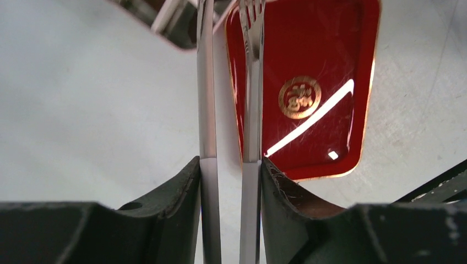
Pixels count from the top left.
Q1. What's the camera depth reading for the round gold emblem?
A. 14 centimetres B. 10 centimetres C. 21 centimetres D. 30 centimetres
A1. D

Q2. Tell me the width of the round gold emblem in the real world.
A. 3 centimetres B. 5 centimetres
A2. B

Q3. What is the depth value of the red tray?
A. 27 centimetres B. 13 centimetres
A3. A

